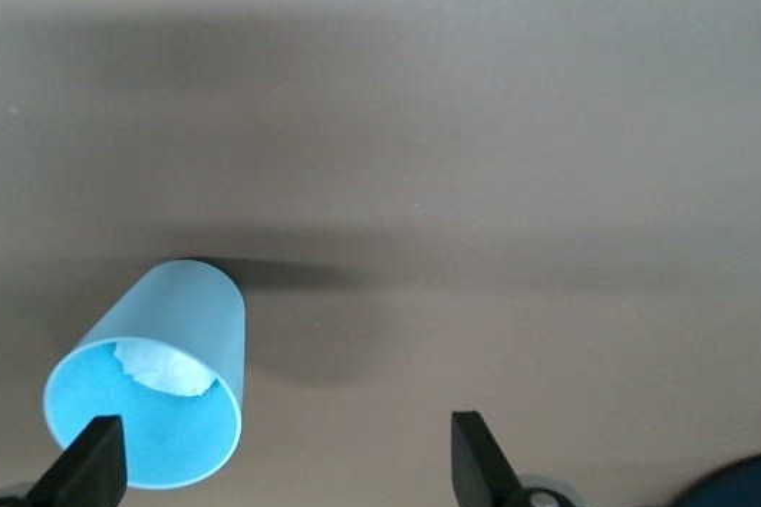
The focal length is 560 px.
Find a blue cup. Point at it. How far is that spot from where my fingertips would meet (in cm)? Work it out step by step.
Where the fingertips would meet: pixel (290, 420), depth ≈ 16.4 cm
Blue cup: pixel (184, 308), depth ≈ 22.2 cm
Forward = object depth - fingertip depth = 22.2 - 16.4 = 5.8 cm
Right of the fingertips ≈ -4.6 cm
Down from the fingertips ≈ -2.4 cm
Distance = √(forward² + right² + down²) = √(5.8² + (-4.6)² + (-2.4)²) = 7.8 cm
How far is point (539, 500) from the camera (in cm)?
10.3
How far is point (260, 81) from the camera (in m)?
0.237
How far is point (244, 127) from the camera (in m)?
0.245
